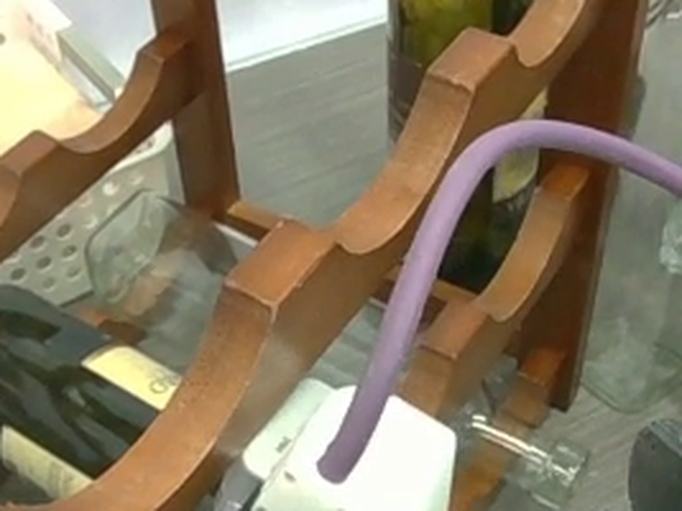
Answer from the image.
1. which one closer to camera, point <655, 374> or point <305, 249>?
Point <305, 249>
2. If you measured straight from point <621, 241> to point <305, 249> with a ruler, what would you get?
About 27.3 centimetres
3. What's the camera depth reading for point <249, 169>?
About 69.7 centimetres
4. How much more distant than point <24, 471> is point <307, 154>?
About 25.3 centimetres
